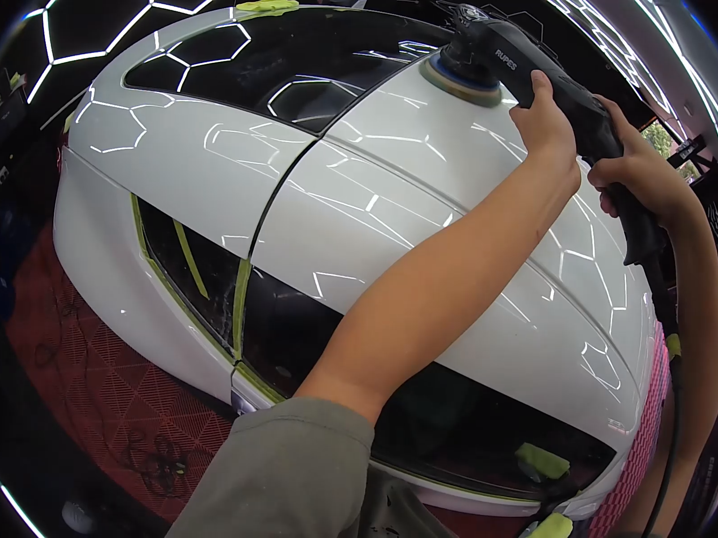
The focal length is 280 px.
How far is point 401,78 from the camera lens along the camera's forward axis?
1.973 feet

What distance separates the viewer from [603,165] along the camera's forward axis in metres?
0.15

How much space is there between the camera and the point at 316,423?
136 mm

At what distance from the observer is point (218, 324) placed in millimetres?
364

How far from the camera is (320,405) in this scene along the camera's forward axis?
0.14 m

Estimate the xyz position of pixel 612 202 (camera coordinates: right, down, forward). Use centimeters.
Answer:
(22.9, -6.3, 16.4)

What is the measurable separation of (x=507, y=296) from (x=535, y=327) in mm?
51

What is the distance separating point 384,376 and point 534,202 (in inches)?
6.06

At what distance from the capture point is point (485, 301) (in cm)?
17.7

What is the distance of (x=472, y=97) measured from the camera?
12.42 inches

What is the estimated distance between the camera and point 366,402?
154 millimetres

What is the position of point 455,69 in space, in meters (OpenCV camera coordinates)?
(0.135, -0.283, 0.294)

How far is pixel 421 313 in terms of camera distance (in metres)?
0.16

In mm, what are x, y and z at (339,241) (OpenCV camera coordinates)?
(-26, -35, 355)
